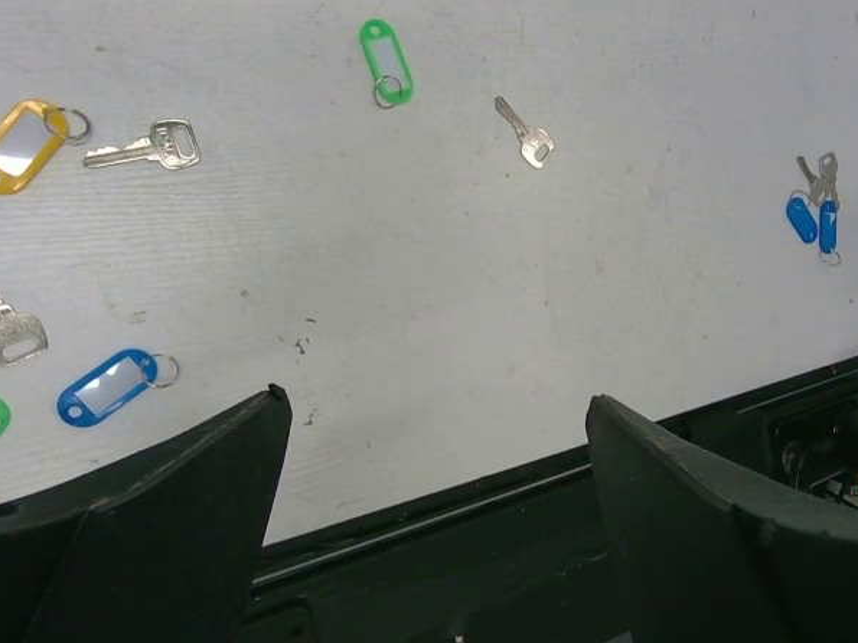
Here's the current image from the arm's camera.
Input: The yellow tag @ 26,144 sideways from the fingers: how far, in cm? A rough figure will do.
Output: left by 20cm
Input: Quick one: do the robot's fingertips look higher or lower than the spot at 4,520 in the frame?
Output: higher
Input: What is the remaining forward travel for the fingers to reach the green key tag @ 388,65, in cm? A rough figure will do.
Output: about 25cm
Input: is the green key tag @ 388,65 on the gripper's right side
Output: no
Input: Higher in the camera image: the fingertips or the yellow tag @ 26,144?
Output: the yellow tag @ 26,144
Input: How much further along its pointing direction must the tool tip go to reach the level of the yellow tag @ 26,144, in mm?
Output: about 150mm
